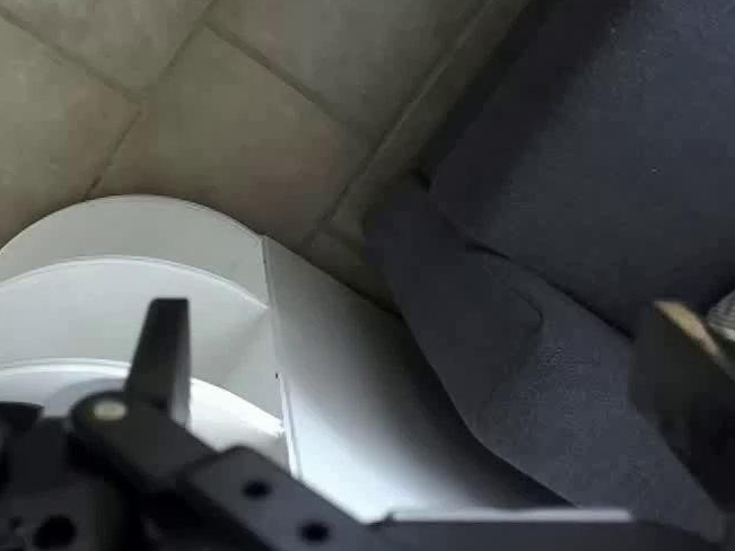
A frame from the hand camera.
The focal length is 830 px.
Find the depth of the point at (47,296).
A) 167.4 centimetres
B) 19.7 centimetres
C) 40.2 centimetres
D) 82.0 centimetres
D
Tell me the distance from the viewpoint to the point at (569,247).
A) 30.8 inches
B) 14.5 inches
A
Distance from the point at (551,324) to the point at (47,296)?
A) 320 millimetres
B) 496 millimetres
B
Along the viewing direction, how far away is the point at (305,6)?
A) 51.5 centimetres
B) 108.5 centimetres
B
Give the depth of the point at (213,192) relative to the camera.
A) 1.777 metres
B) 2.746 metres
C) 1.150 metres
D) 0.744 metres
C
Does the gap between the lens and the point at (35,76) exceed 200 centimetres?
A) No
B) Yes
A
